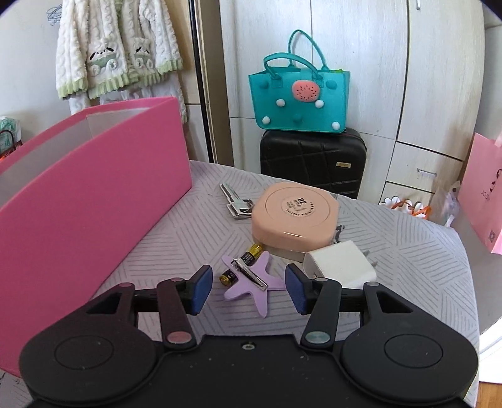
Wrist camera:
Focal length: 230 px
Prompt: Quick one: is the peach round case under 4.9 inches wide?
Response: Yep.

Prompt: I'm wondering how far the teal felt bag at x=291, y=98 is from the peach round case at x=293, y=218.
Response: Roughly 24.2 inches.

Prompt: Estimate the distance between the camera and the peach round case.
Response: Roughly 7.5 inches.

